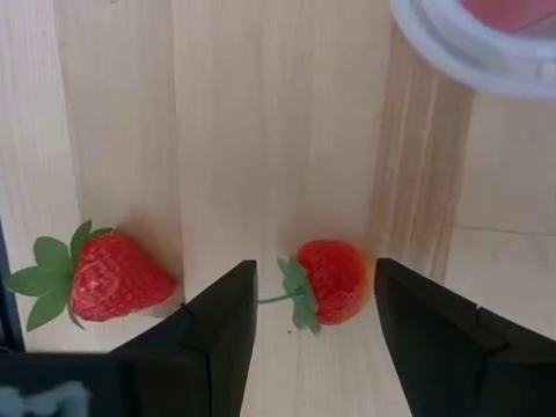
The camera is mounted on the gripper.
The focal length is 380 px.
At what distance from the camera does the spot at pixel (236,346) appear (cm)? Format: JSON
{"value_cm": 7.8}
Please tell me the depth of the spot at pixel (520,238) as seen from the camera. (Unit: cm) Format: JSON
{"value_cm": 10.8}
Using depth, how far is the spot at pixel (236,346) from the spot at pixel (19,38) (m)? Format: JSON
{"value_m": 0.142}
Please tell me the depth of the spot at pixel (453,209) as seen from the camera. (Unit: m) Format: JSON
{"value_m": 0.112}
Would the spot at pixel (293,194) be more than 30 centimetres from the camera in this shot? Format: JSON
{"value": false}
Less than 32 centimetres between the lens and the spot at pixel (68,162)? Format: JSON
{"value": true}
